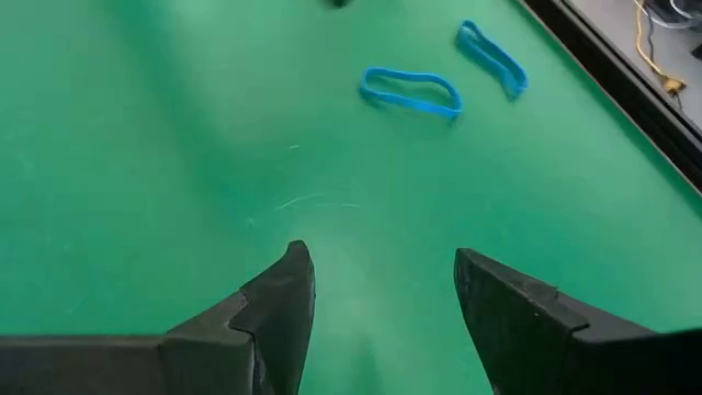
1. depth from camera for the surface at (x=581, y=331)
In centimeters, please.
around 5.9 centimeters
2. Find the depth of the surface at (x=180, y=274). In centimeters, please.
around 17.7 centimeters
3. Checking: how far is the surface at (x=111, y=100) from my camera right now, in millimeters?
around 218 millimeters
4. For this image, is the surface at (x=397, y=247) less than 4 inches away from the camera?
no
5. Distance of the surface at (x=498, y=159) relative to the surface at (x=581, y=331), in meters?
around 0.204 meters
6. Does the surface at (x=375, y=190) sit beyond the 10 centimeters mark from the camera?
yes
